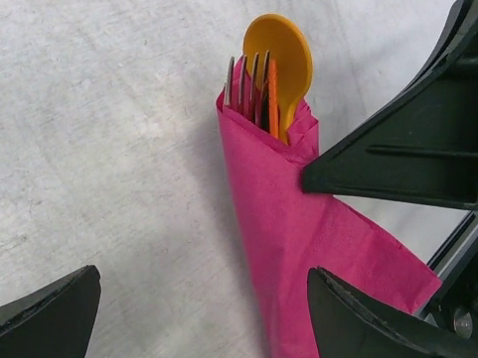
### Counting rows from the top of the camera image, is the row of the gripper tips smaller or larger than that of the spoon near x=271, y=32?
Larger

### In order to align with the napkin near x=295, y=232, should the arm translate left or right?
Right

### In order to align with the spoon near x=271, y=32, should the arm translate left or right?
Right

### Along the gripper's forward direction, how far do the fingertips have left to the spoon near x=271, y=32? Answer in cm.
10.7 cm

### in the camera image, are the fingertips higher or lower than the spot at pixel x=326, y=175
Lower

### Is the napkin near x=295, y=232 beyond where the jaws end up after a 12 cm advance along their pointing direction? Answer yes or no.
No

